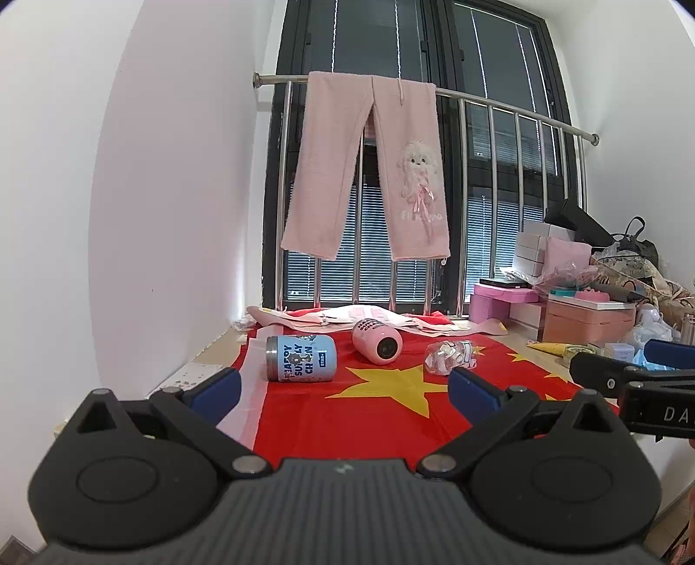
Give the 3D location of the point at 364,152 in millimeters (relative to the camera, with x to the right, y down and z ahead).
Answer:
(63, -475, 1042)

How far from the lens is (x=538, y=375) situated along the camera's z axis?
532 mm

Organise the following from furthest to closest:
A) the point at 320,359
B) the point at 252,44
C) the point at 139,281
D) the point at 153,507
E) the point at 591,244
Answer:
the point at 591,244 > the point at 252,44 > the point at 320,359 > the point at 139,281 > the point at 153,507

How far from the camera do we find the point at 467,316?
3.771 ft

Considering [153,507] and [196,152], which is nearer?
[153,507]

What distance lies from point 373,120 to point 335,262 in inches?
19.79

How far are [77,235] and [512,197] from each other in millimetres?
1313

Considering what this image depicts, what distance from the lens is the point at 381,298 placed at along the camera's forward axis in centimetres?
112.5

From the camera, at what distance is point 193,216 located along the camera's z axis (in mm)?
594

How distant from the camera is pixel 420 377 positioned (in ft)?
1.836

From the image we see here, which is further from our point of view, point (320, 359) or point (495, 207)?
point (495, 207)

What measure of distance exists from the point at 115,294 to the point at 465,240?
106.6 centimetres

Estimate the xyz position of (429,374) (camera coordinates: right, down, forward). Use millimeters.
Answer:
(155, 153, 575)

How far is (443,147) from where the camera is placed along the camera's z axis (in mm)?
1090

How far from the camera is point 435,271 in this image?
115.0 cm

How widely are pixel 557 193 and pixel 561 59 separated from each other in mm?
893

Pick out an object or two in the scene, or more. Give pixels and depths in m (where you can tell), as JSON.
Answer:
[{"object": "red flag cloth", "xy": [369, 417], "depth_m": 0.409}, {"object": "clear cup", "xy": [449, 356]}, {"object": "pink trousers", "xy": [391, 173], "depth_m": 0.977}, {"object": "blue cup", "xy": [301, 359], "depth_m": 0.498}, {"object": "pink cup", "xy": [376, 346], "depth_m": 0.607}]

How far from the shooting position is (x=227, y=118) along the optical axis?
73.1cm
